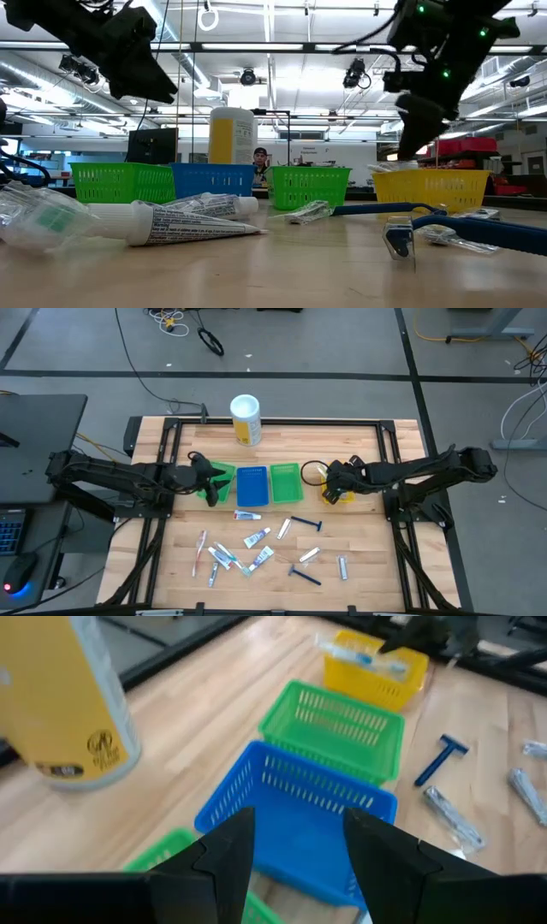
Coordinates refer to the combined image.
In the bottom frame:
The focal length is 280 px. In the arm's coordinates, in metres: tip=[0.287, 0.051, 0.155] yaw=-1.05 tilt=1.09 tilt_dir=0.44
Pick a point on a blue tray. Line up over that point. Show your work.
Blue tray: pixel (298, 804)
Where the gripper would land: (266, 907)
Error right in the image ≈ 0.037 m
Error up in the image ≈ 0.119 m
Image right, in the arm's axes = (cos(yaw), sin(yaw)) = (cos(-1.05), sin(-1.05)) = (0.498, -0.867)
Image up, in the arm's axes = (-sin(yaw), cos(yaw)) = (0.867, 0.498)
Move = error right × image right + error up × image up = 0.037 × (0.498, -0.867) + 0.119 × (0.867, 0.498) = (0.122, 0.027) m
Goal = tip + move = (0.287, 0.051) + (0.122, 0.027) = (0.409, 0.078) m
Length of the move = √(0.122² + 0.027²) = 0.125 m
Lined up already (within 0.02 m)? 0.125 ≥ 0.02, so no
